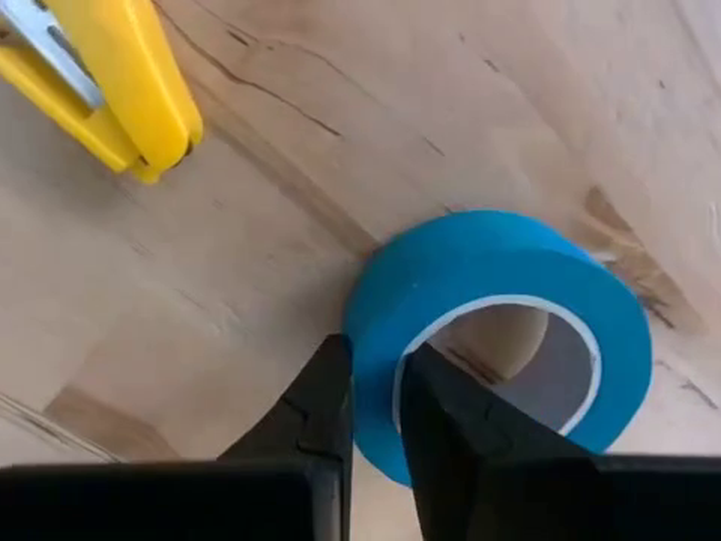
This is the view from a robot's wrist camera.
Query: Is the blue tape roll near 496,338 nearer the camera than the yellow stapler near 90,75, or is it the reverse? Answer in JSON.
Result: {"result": "yellow stapler"}
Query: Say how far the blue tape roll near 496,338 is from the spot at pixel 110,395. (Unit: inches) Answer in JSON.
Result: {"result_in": 4.0}
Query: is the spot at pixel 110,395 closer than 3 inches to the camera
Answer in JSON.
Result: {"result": false}
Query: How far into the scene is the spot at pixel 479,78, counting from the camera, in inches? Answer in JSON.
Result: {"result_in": 4.2}
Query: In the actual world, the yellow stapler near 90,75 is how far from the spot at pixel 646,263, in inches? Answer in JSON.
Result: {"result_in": 5.4}
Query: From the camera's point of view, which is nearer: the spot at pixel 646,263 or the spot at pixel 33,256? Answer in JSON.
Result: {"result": "spot at pixel 33,256"}
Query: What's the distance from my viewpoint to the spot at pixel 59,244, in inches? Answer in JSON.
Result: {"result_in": 4.2}
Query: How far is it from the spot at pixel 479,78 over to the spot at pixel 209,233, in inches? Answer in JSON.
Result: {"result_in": 2.7}
